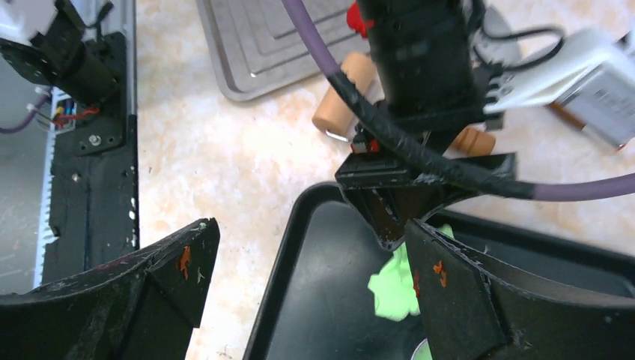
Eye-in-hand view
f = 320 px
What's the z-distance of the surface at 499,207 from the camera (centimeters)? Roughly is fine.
~33 centimeters

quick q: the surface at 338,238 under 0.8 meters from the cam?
yes

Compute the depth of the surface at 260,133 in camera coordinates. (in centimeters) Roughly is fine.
~40 centimeters

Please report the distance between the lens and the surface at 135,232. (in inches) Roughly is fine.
~15 inches

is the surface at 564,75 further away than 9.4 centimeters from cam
yes

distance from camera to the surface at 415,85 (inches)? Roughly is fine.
~7 inches

